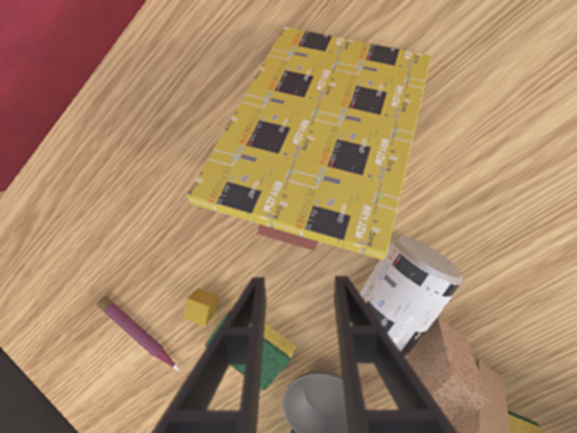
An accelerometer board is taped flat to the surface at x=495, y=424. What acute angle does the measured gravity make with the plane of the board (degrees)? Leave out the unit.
0
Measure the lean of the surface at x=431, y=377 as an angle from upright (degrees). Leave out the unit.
0
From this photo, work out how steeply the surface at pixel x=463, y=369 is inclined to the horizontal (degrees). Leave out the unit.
90
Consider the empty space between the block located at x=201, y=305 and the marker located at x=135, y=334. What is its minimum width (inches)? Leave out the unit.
3.2
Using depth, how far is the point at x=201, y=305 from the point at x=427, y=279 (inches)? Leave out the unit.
10.4
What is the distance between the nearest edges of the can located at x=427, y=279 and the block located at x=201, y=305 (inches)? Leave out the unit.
6.4
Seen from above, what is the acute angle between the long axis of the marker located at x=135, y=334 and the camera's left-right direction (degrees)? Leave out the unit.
40
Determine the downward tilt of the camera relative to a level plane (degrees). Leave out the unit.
70
